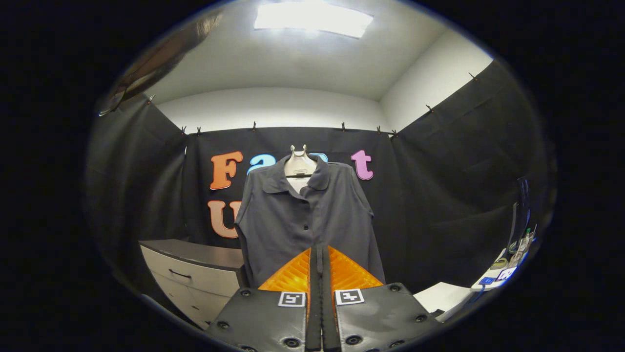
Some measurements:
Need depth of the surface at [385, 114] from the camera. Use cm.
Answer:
226.6
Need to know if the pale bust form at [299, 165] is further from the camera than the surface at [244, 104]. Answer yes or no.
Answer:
no
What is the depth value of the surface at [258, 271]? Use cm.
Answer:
42.7
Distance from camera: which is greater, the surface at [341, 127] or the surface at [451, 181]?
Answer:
surface at [341, 127]
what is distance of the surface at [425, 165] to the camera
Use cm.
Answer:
115.8
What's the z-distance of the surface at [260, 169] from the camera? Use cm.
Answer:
60.9
